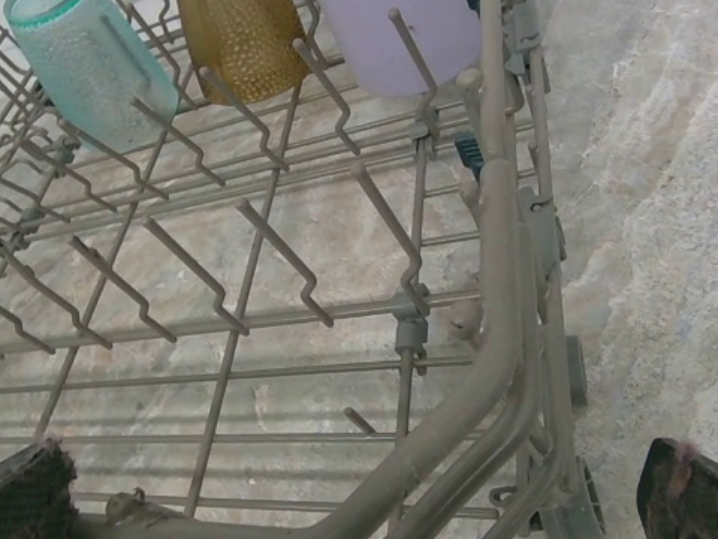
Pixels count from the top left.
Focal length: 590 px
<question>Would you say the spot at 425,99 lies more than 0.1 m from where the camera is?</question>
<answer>Yes.</answer>
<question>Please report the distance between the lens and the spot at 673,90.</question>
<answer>0.30 m.</answer>
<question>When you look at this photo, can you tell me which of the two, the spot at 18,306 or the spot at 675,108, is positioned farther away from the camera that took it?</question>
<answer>The spot at 18,306.</answer>
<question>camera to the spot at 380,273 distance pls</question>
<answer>0.31 m.</answer>
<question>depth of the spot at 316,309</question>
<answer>0.30 m.</answer>
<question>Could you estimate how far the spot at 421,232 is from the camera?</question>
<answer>0.30 m.</answer>
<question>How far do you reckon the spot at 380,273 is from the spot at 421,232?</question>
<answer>0.03 m.</answer>
